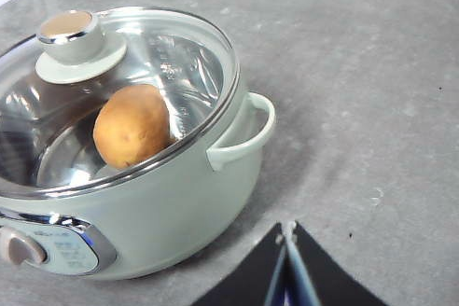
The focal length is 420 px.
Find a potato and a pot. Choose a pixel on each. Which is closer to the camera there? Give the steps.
Potato: pixel (132, 130), depth ≈ 36.2 cm
Pot: pixel (65, 214), depth ≈ 29.1 cm
Comparison: 29.1 < 36.2
Closer: pot
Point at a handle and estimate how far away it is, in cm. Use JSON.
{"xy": [218, 155], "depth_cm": 31.6}
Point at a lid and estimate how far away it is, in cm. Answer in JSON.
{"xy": [40, 153], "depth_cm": 41.4}
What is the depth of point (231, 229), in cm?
40.8
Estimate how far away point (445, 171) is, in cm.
43.0
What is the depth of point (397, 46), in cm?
58.7
